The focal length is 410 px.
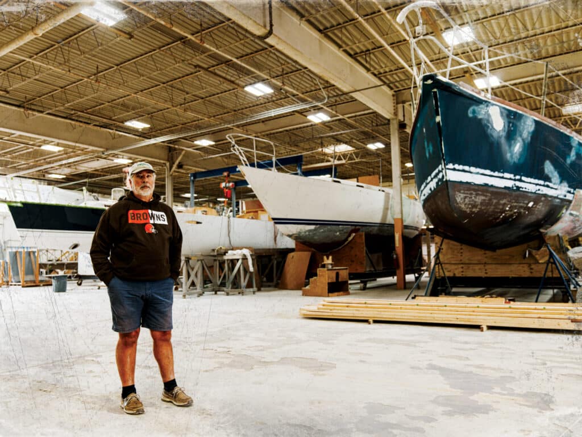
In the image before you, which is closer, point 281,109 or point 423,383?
point 423,383

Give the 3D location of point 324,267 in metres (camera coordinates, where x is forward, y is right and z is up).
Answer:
(8.92, 0.74, -1.06)

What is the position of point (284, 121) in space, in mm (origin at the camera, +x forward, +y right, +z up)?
(13750, -219, 3246)

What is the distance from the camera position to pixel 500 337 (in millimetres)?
3707

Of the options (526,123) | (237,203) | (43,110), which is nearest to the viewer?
(526,123)

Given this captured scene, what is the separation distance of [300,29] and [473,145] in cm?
436

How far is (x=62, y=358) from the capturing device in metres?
3.26

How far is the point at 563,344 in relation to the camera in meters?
3.36

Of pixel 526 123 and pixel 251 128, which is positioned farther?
pixel 251 128

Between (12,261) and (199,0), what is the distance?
10.7 metres

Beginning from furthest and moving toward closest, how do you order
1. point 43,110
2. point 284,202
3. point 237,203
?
point 237,203
point 43,110
point 284,202

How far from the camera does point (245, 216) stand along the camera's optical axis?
1162 cm

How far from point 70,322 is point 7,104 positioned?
9521 mm

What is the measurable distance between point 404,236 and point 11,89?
36.4 ft

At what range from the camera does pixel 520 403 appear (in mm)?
2064

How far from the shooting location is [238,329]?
4.48m

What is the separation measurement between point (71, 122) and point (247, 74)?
6.69 m

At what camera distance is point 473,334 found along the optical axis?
388 cm

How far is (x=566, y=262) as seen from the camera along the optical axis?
5.71m

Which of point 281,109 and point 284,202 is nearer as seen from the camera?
point 284,202

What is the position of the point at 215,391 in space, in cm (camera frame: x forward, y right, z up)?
(237, -43, -100)

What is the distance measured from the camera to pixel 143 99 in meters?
11.7

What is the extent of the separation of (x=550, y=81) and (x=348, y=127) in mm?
6115
